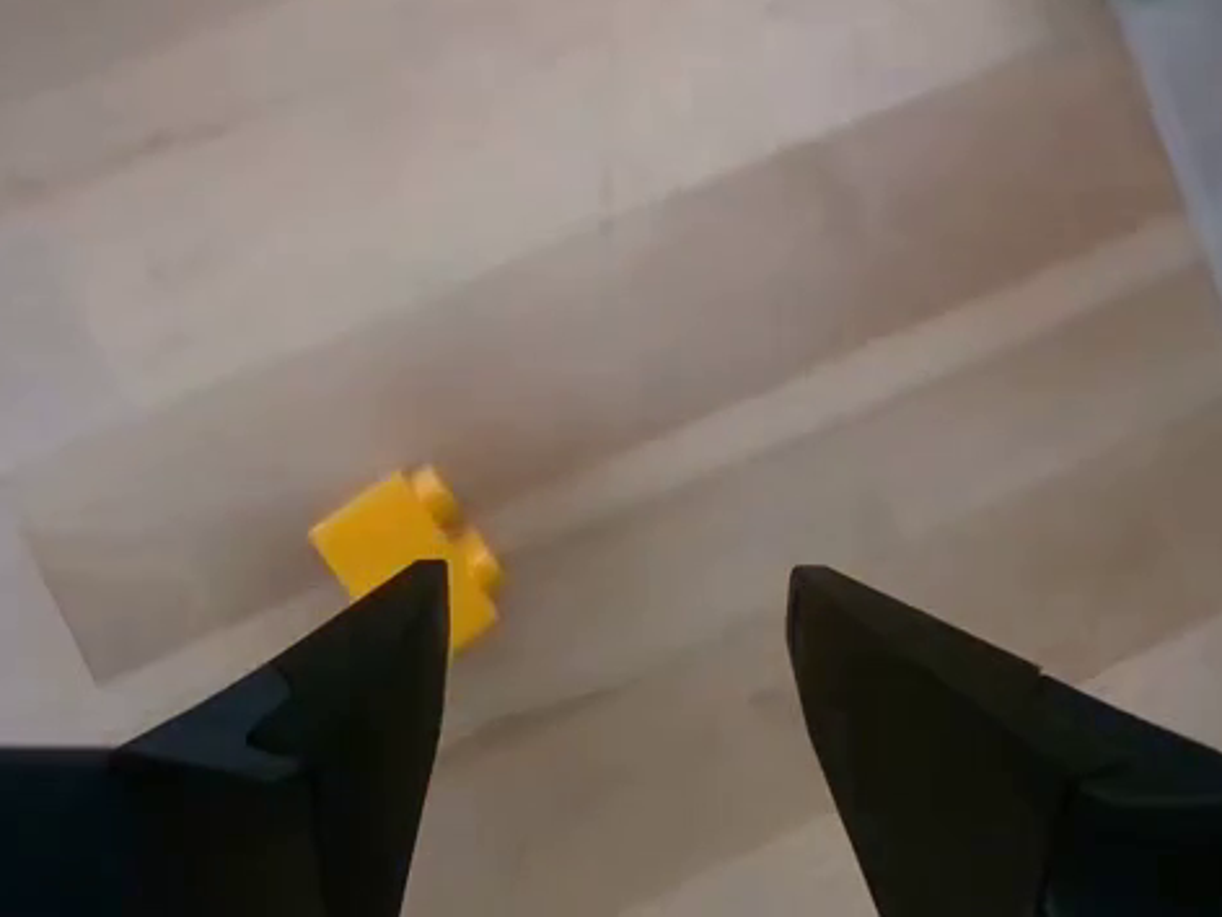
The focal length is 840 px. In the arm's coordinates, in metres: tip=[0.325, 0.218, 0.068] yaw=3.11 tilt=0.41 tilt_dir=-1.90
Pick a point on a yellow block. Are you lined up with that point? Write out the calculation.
Yellow block: at (387, 532)
Going straight down, the gripper lands at: (527, 559)
Error right in the picture ≈ -0.029 m
Error up in the picture ≈ 0.008 m
Picture right, in the arm's axes = (cos(yaw), sin(yaw)) = (cos(3.11), sin(3.11)) = (-1.000, 0.032)
Picture up, in the arm's axes = (-sin(yaw), cos(yaw)) = (-0.032, -1.000)
Move = error right · picture right + error up · picture up = -0.029 · (-1.000, 0.032) + 0.008 · (-0.032, -1.000) = (0.029, -0.009) m
New position = tip + move = (0.325, 0.218) + (0.029, -0.009) = (0.354, 0.209) m
Distance to move = √(0.029² + (-0.009)²) = 0.030 m
Lined up (within 0.02 m)? 0.030 ≥ 0.02, so no
